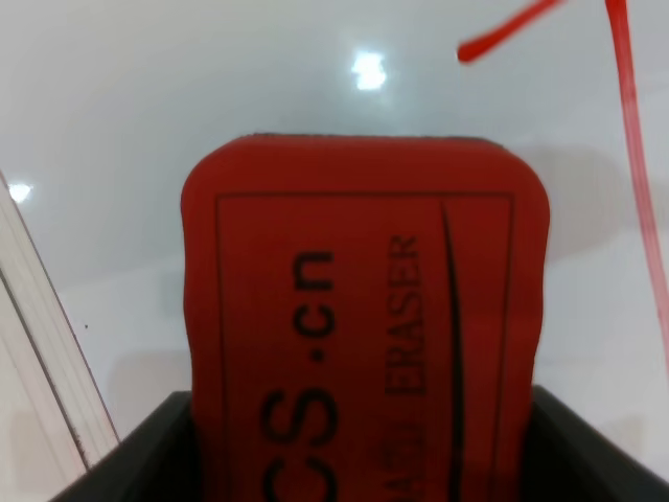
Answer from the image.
### How far are the lettered eraser at column 366, row 303 and the spot at column 502, row 315 from each other, in centimetres? Roughly is fine.
Looks like 2 cm.

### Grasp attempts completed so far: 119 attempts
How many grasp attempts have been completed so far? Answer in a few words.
119 attempts

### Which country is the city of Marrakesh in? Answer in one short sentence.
Marrakesh is in Morocco.

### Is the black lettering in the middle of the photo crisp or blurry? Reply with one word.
Blurry

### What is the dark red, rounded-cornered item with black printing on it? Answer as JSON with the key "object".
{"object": "eraser"}

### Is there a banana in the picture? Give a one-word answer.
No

### Now find how far the spot at column 147, row 59 is from the spot at column 555, row 381. I need it in centimetres. Roughly is fine.
My estimate is 12 cm.

### The lettered eraser at column 366, row 303 — depth, in centimetres? Roughly is fine.
Roughly 9 cm.

